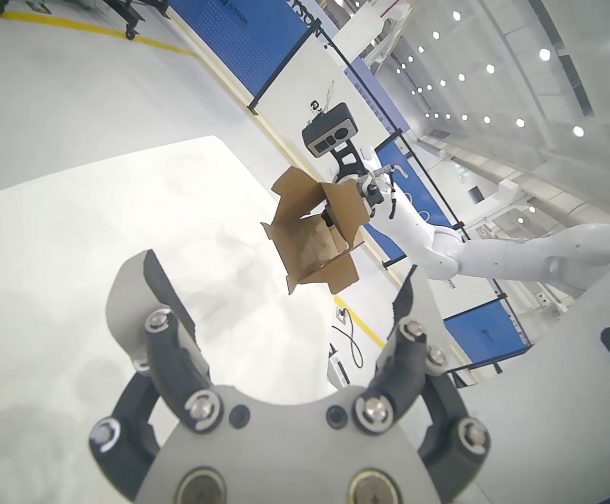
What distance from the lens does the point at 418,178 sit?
2.739 metres

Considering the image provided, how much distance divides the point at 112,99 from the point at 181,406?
186.5 cm

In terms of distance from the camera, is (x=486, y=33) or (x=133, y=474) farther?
(x=486, y=33)

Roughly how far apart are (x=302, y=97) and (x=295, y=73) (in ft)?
0.828

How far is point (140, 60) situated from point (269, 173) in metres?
1.349

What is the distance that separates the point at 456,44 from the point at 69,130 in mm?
6813

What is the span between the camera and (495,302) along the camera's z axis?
3.065m

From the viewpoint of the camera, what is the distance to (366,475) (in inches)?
1.76

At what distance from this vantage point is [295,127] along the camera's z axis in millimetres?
2850

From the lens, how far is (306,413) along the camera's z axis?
0.055m

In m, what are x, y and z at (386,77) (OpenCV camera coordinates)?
(2.564, -4.842, 5.918)

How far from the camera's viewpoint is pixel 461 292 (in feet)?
11.388

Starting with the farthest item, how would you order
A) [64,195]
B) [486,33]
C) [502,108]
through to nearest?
[502,108] → [486,33] → [64,195]

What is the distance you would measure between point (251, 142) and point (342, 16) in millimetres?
3821

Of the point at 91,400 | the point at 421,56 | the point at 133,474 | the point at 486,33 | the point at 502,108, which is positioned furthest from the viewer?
the point at 421,56

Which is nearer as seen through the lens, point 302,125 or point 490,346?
point 302,125

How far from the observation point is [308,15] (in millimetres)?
2235

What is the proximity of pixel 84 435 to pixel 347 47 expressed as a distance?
498.2cm

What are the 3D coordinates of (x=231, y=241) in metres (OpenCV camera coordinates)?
(-0.129, -0.031, 0.493)

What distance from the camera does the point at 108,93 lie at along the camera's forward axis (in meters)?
1.265

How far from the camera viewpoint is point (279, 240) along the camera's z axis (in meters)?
0.277

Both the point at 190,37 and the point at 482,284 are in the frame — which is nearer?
the point at 190,37

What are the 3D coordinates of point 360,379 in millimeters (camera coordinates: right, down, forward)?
(499, 898, 1638)
